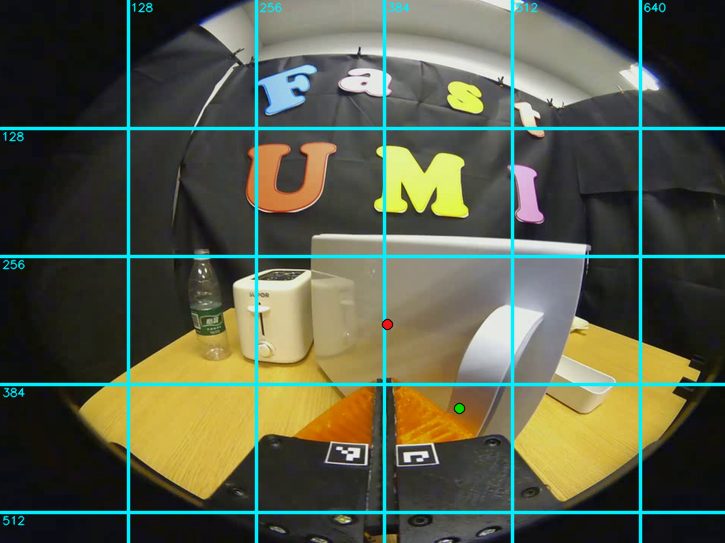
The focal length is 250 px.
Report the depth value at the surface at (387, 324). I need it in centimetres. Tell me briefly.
It's 18.7 cm away.
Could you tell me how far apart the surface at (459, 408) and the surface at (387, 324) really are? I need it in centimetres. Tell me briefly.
Best guess: 9.7 cm.
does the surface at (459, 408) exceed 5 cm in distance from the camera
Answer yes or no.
yes
